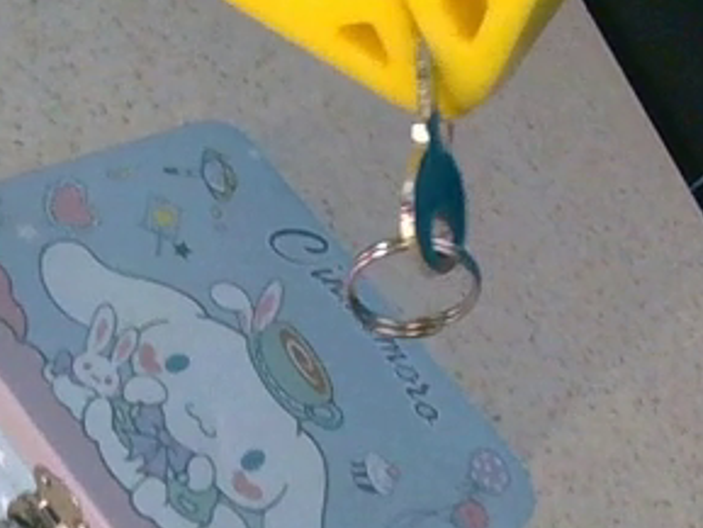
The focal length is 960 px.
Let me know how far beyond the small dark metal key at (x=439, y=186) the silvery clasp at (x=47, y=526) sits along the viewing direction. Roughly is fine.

about 15 cm

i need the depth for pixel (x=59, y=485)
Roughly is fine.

about 24 cm

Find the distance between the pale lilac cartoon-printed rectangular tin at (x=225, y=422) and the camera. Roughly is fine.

about 27 cm

